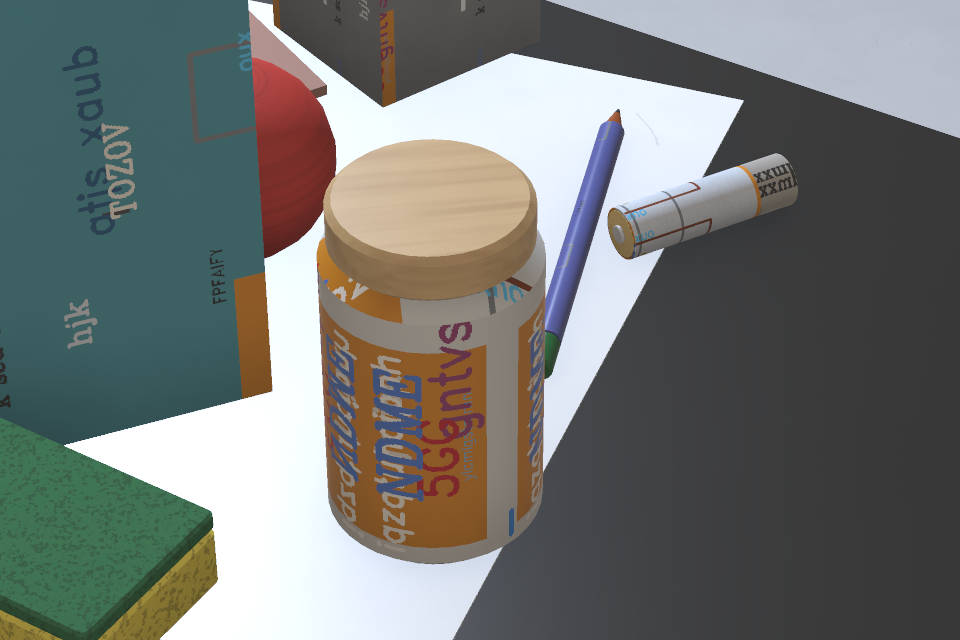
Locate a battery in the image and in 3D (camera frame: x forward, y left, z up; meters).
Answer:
(702, 206), at (0.949, -0.074, 0.038)

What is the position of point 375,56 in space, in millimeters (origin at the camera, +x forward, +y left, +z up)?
(1011, 37, 94)

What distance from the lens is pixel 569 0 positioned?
2.606 m

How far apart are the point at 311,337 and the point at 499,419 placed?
0.134m

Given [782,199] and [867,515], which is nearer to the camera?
[867,515]

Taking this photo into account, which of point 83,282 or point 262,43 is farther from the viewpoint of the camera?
point 262,43

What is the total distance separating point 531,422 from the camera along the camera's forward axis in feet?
2.677

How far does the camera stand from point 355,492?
0.822 meters

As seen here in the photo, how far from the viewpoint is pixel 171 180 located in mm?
834

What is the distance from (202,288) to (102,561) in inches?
4.08

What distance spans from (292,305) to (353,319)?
0.505 ft

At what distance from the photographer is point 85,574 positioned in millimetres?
792

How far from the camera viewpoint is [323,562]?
83.6cm

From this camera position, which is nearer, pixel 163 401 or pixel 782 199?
pixel 163 401

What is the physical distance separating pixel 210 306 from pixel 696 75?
25.1 centimetres

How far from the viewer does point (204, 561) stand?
0.816m

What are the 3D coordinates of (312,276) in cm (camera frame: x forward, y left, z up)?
(94.5, 5.6, 1.4)

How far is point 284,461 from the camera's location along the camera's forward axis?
872 millimetres
